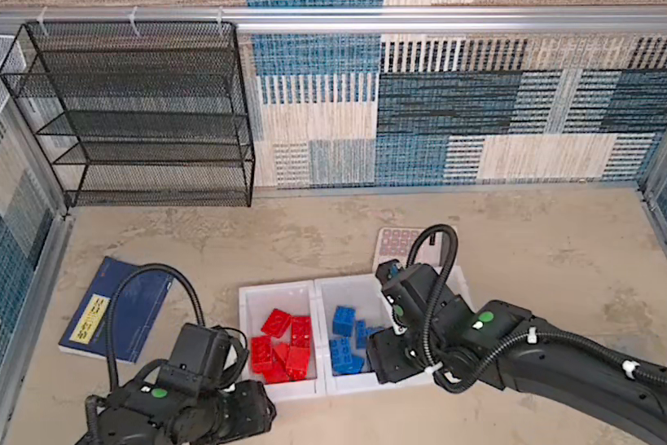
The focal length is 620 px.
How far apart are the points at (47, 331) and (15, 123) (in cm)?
36.8
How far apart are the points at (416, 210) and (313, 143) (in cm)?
23.6
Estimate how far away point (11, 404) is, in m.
0.976
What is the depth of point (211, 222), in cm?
118.5
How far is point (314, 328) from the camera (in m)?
0.944
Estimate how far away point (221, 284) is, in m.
1.085
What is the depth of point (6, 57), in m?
0.883
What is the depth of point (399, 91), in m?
1.102
